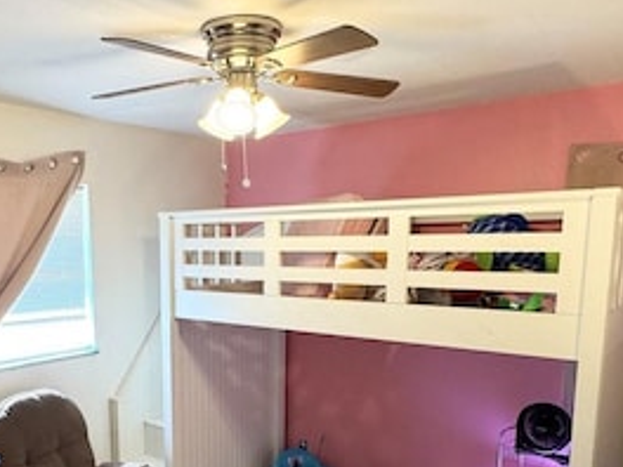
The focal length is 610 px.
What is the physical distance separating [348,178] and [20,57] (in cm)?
200

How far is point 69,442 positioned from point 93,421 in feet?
1.47

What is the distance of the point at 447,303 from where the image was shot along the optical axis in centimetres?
242

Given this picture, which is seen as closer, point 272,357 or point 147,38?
point 147,38

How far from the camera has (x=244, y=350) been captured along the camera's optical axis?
3.56 meters

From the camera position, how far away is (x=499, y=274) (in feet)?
7.42

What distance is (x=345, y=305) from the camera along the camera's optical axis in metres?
2.55

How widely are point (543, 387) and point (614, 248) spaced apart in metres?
1.21

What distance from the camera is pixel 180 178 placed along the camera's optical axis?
3.85 m

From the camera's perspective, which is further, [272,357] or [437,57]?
[272,357]

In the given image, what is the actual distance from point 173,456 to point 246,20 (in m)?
2.22

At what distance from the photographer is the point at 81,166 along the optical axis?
3120 millimetres

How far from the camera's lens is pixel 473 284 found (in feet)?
7.51

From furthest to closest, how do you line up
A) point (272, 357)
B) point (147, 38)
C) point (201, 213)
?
point (272, 357), point (201, 213), point (147, 38)

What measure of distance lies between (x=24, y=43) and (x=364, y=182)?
2.07 m

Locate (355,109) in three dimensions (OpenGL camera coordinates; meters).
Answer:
(0.18, 0.60, -3.36)

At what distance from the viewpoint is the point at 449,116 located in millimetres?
3453

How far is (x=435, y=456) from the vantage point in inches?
133

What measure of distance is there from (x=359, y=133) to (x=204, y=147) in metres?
1.02

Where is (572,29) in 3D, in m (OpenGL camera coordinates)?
(0.80, 0.62, -2.29)

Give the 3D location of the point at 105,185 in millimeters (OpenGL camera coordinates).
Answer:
(-1162, 253, -3337)

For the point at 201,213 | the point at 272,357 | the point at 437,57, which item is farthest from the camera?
the point at 272,357
